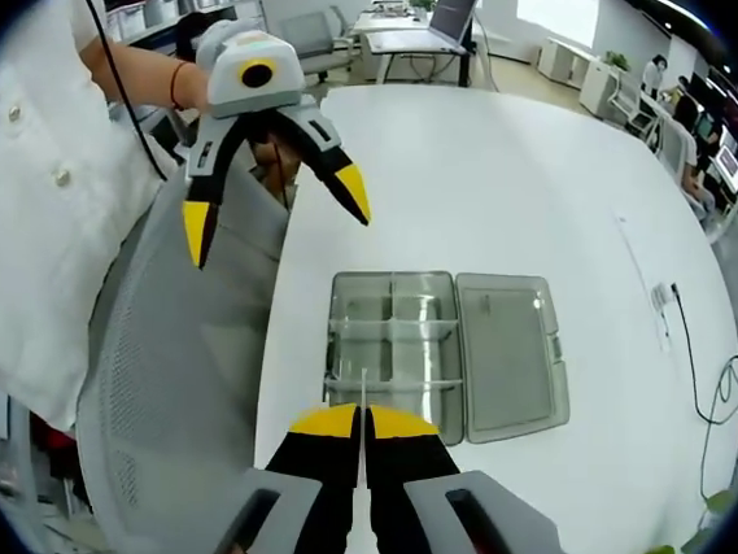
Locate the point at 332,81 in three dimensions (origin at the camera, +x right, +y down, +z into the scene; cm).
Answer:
(-34.7, -194.2, 219.5)

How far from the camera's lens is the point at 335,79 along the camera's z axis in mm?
2224

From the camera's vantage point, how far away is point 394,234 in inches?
13.76

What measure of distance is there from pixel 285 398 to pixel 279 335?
72mm

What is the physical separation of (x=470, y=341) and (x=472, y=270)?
0.342 feet

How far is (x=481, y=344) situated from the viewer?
243 millimetres

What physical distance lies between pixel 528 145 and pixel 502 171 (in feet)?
0.479

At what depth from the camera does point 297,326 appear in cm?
29.3

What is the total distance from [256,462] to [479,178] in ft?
1.620

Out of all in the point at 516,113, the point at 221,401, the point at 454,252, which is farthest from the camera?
the point at 516,113

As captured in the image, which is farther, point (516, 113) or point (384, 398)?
point (516, 113)

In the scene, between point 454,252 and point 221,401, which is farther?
point 454,252

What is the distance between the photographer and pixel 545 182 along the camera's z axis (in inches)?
15.62

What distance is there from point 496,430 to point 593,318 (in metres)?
0.212

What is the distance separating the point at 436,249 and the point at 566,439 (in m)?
0.282

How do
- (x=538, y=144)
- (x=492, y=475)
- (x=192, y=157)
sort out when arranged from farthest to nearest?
(x=538, y=144), (x=492, y=475), (x=192, y=157)

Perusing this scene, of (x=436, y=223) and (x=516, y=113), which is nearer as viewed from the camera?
(x=436, y=223)

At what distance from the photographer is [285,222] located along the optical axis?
14.93 inches

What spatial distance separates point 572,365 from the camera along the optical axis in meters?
0.245

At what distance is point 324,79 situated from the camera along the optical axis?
2053 mm

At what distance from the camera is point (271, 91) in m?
0.171

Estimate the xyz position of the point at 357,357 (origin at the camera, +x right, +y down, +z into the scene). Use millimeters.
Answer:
(-12, 82, 271)

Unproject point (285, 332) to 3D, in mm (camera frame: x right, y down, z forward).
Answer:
(-92, 62, 290)
